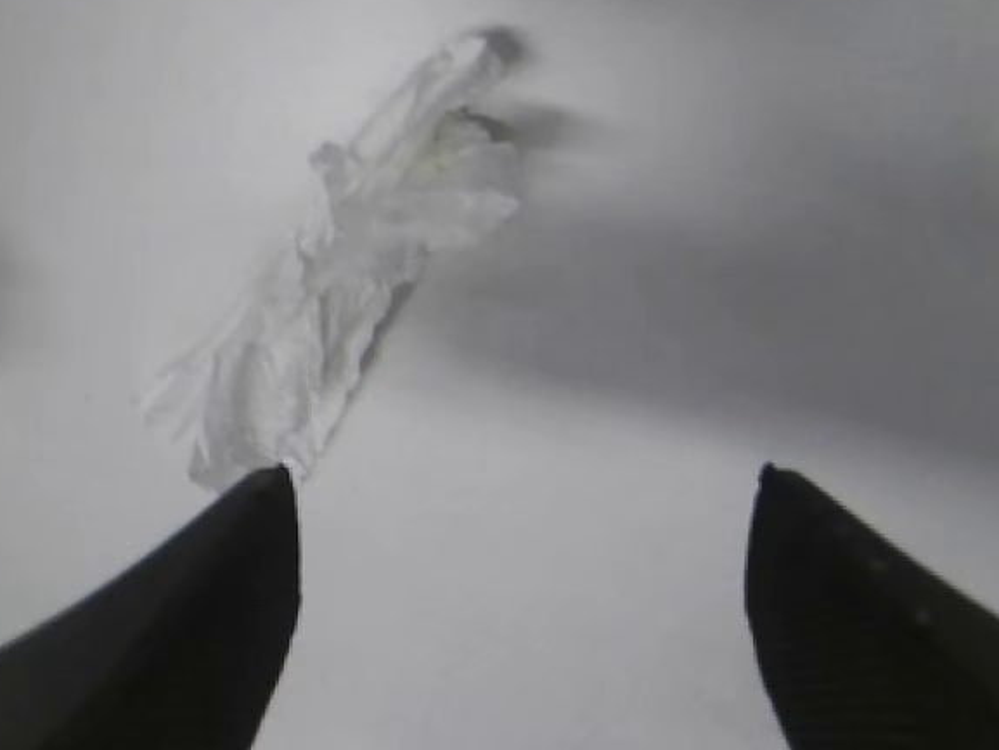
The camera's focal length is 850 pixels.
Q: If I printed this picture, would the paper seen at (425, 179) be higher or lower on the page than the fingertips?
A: higher
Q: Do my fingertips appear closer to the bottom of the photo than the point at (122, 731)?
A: no
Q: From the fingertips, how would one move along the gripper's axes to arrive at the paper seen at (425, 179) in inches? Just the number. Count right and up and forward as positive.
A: -0.6, 1.5, 2.0
